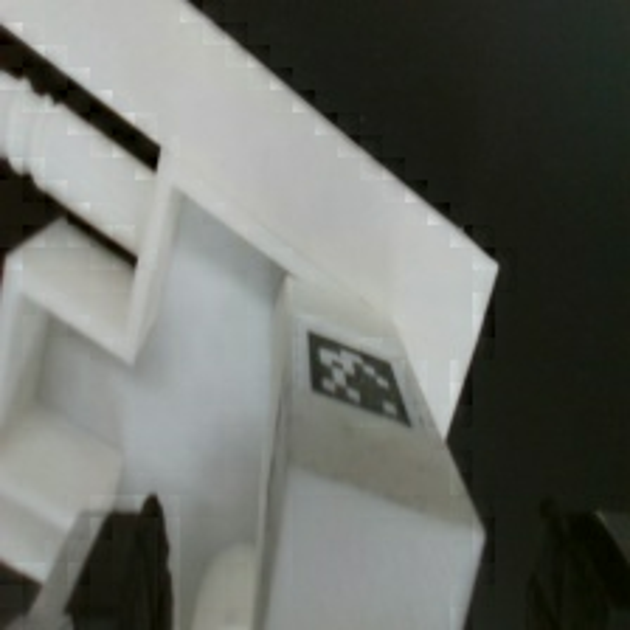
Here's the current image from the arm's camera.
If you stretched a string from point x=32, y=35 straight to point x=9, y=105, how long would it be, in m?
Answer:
0.02 m
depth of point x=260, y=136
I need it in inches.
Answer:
5 in
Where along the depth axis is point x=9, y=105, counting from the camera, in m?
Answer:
0.12 m
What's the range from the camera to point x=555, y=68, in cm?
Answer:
15 cm
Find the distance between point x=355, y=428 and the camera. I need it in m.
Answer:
0.08 m
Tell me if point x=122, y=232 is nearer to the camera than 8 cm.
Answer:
Nope
